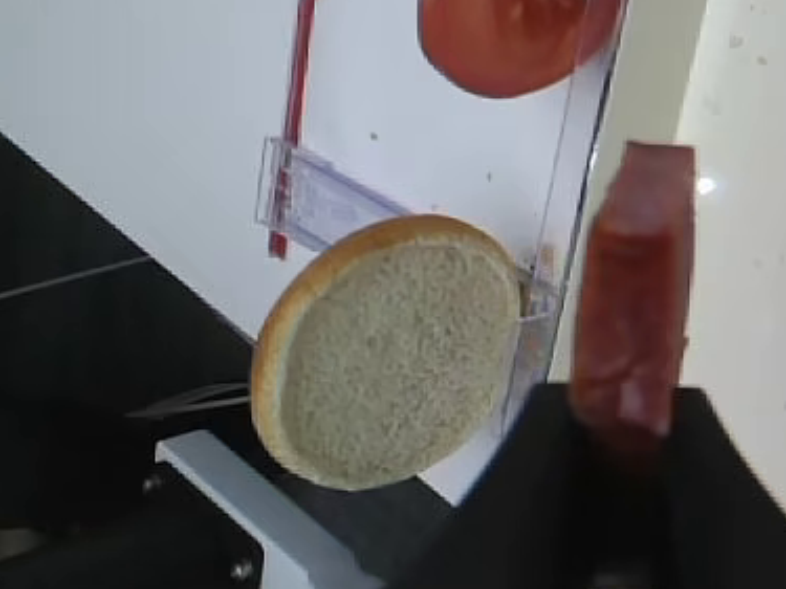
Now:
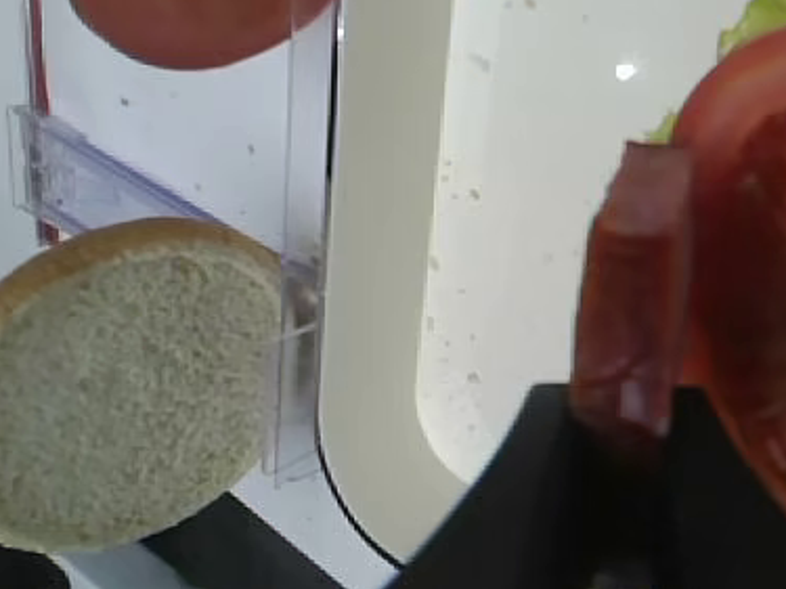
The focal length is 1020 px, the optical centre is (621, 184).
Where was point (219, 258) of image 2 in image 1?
[478, 252]
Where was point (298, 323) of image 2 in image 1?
[522, 316]
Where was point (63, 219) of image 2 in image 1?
[301, 232]
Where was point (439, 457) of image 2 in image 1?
hidden
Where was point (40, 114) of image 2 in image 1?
[293, 145]
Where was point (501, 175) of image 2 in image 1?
[721, 196]
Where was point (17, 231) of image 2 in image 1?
[253, 243]
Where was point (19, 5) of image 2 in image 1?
[288, 54]
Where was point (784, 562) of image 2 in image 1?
on the gripper
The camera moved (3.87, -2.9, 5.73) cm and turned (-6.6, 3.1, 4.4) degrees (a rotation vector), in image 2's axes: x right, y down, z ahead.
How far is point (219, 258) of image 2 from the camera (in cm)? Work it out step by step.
In image 1: (478, 252)
Lens distortion: small
Without the rotation = (478, 252) rotated by (6.6, -3.1, -4.4) degrees = (423, 148)
Parallax in x = 423 - 219 = 204 px
Pixels from centre = 423 - 621 = -198 px
Depth = (focal length * move right - pixels from centre * move ahead) / parallax = (1020 * 3.87 - (-198) * 5.73) / 204 = (3947.4 - (-1134.54)) / 204 = 5081.94 / 204 = 24.9 cm
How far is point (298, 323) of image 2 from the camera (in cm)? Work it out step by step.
In image 1: (522, 316)
Lens distortion: small
Without the rotation = (522, 316) rotated by (6.6, -3.1, -4.4) degrees = (473, 208)
Parallax in x = 473 - 298 = 175 px
Pixels from centre = 473 - 621 = -148 px
Depth = (focal length * move right - pixels from centre * move ahead) / parallax = (1020 * 3.87 - (-148) * 5.73) / 175 = (3947.4 - (-848.04)) / 175 = 4795.44 / 175 = 27.4 cm
